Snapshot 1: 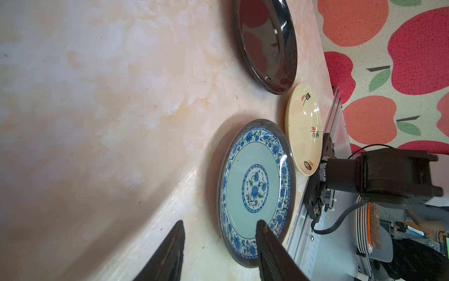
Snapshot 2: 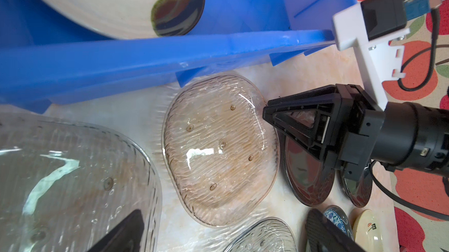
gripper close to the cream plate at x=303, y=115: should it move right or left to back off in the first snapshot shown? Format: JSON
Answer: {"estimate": "left"}
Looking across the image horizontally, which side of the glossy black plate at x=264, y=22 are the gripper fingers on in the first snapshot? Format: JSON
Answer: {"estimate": "left"}
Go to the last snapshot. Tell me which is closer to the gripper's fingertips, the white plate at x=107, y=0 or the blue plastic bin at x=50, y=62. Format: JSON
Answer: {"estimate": "blue plastic bin"}
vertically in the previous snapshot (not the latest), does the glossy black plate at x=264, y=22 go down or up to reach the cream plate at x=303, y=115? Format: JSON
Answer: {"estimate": "down"}
